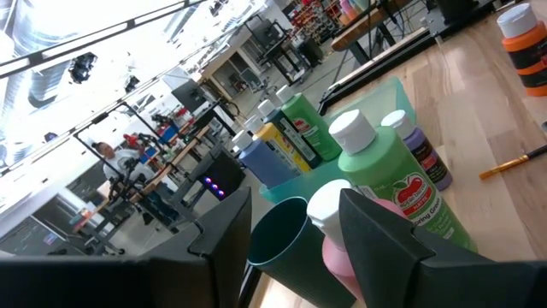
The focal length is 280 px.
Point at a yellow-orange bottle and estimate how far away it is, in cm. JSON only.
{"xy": [265, 132], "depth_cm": 47.8}
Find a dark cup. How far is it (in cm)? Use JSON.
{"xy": [285, 256], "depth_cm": 23.1}
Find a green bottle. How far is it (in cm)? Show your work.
Position in the image: (297, 108)
Endpoints: (298, 131), (318, 114)
Size in pixels = sqrt((318 - 298)^2 + (131 - 114)^2) = 26 px
Physical size: about 4.7 cm
Distance from the camera = focal length * physical size / size in pixels = 280 * 4.7 / 26 = 50.6 cm
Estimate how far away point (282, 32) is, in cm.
485.6
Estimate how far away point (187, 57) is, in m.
4.478
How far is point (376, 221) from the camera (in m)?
0.077
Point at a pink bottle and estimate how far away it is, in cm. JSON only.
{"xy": [321, 205], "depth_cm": 13.4}
